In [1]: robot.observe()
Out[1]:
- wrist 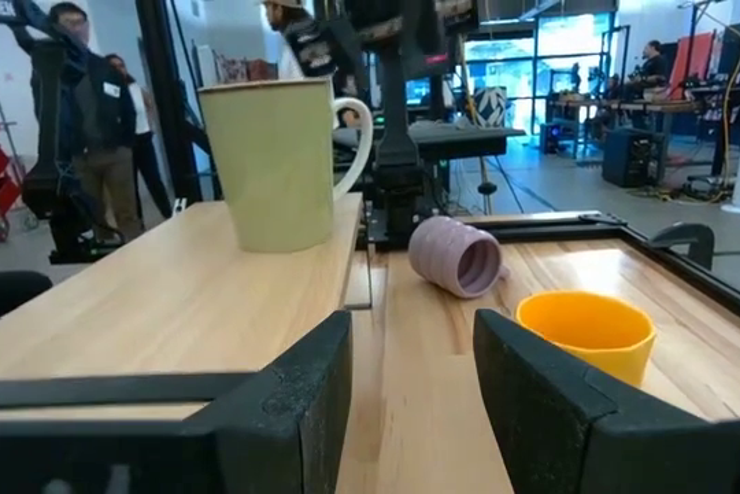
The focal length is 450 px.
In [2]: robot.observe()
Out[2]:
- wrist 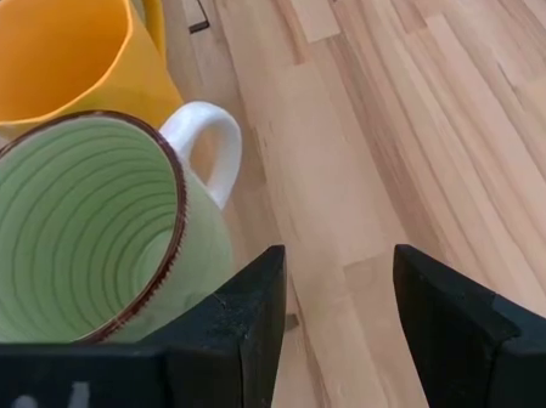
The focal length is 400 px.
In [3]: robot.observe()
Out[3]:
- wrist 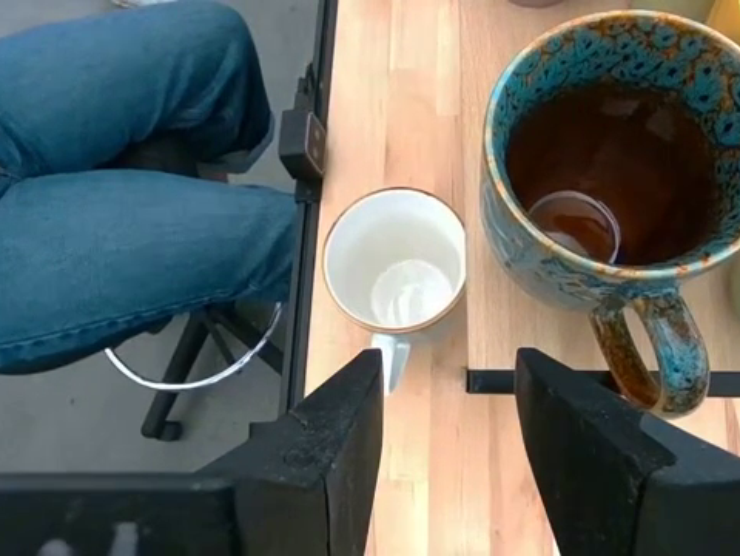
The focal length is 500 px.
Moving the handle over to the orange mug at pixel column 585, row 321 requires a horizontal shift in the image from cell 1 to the right.
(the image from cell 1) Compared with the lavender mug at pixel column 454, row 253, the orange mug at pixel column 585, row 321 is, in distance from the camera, closer.
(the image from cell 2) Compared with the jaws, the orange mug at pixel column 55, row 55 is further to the left in the image.
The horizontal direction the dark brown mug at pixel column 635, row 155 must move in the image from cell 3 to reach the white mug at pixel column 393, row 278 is left.
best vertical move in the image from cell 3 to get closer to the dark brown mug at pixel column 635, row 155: up
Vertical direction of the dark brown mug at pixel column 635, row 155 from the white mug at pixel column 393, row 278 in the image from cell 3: up
